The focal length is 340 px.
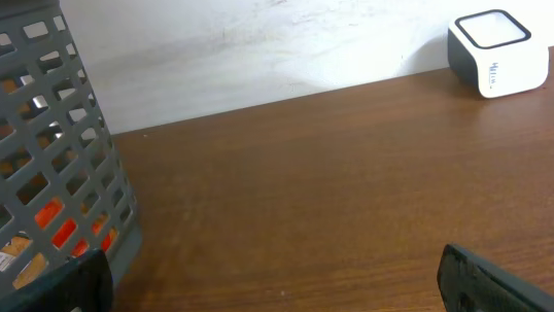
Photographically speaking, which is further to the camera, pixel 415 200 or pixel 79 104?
pixel 415 200

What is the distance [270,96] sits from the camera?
64.0 centimetres

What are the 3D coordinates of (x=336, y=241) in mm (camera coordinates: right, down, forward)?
(57, 82, 322)

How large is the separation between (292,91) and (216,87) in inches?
5.74

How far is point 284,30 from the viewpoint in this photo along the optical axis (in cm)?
57.5

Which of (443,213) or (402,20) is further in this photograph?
(402,20)

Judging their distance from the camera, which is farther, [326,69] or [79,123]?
[326,69]

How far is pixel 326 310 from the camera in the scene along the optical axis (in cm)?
26.7

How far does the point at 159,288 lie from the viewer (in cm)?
32.8

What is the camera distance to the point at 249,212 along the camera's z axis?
39.0cm

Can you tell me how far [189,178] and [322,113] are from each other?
0.235 m

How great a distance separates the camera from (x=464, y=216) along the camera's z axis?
309mm

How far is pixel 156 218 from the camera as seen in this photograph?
0.424 m

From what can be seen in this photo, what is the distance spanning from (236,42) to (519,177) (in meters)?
0.465

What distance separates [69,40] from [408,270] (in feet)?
1.141

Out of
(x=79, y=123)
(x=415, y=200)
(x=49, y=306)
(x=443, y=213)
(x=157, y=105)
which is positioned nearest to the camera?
(x=49, y=306)

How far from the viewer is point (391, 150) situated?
0.420 meters

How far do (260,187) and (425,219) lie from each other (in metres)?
0.196

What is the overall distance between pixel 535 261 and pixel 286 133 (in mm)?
346

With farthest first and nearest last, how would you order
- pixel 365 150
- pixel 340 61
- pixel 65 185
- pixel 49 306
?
pixel 340 61
pixel 365 150
pixel 65 185
pixel 49 306

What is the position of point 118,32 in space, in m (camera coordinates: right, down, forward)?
(-0.287, -0.225, 0.597)

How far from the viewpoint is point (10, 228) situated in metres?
0.221

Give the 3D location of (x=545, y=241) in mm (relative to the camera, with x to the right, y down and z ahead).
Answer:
(216, 69, 268)
